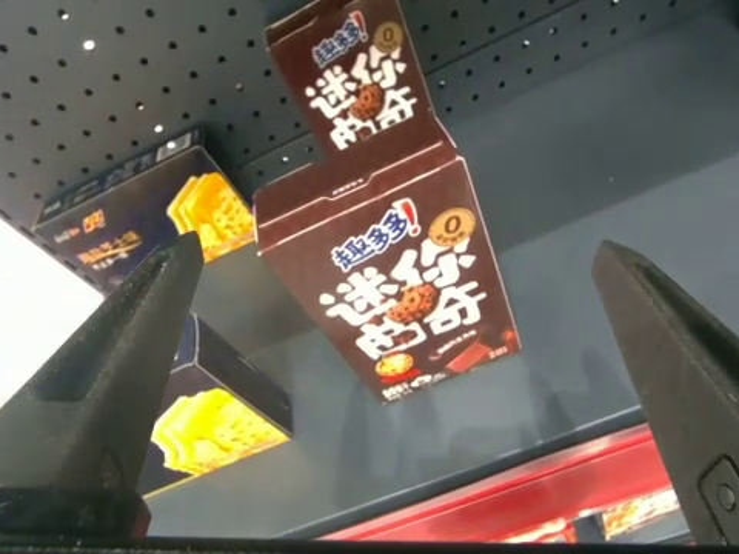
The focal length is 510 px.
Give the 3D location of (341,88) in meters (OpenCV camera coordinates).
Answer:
(-0.021, -0.138, 0.367)

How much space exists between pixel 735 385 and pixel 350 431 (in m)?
0.254

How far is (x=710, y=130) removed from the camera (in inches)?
14.10

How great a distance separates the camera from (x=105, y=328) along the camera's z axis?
0.090m

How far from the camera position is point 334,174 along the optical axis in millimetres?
216

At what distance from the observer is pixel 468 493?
0.265m

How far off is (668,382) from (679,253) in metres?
0.256

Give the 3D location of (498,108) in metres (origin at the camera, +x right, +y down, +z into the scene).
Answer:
(0.115, -0.152, 0.454)

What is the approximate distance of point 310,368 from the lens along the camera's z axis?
13.91 inches

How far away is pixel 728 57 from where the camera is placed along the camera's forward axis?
1.283 ft

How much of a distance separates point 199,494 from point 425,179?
0.259 metres

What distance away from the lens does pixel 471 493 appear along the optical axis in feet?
0.869

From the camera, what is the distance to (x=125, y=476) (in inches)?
3.40

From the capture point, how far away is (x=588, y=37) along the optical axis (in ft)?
1.414

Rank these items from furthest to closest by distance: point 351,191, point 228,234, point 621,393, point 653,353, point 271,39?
point 228,234
point 271,39
point 621,393
point 351,191
point 653,353

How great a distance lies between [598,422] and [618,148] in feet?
0.703

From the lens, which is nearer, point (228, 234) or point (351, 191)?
point (351, 191)

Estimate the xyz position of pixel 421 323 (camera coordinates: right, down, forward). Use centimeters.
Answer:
(2.6, 2.3, 25.7)

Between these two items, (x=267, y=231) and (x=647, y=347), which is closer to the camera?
(x=647, y=347)

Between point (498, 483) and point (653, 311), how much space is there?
0.192m

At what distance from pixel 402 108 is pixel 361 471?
0.868ft

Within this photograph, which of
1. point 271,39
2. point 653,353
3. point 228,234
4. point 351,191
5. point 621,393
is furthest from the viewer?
point 228,234

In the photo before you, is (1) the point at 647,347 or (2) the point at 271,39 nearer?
(1) the point at 647,347
